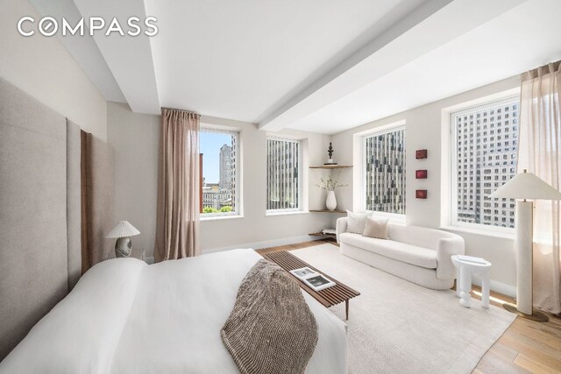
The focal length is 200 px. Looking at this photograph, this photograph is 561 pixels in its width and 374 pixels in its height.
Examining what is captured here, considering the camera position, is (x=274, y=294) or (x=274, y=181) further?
(x=274, y=181)

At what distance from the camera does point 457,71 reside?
231 cm

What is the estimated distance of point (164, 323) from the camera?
3.88 ft

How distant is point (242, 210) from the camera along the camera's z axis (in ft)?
13.6

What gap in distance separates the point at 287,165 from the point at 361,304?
3.46 m

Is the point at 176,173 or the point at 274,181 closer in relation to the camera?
the point at 176,173

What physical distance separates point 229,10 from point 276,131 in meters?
3.06

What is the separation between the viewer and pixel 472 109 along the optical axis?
2.95 m

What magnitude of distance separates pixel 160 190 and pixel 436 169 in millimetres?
4456

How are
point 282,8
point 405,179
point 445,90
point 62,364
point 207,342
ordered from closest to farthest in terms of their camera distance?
1. point 62,364
2. point 207,342
3. point 282,8
4. point 445,90
5. point 405,179

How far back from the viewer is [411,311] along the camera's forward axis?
82.7 inches

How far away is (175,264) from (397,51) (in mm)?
2892

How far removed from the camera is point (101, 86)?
2607 millimetres

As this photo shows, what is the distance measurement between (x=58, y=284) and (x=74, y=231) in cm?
40

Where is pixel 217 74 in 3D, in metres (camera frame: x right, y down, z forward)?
(-0.74, -1.33, 2.36)

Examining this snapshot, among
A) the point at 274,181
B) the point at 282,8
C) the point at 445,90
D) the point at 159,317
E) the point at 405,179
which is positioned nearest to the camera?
the point at 159,317

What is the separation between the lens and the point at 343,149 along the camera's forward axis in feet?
16.2

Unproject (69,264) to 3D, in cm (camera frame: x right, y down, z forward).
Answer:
(-155, 57, 148)

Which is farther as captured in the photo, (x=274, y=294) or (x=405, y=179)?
(x=405, y=179)

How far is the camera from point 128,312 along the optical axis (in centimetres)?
125

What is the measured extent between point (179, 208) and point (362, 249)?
10.4ft

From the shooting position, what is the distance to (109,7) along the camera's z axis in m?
1.30

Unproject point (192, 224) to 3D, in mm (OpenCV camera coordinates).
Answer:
(-1510, 646, 3443)
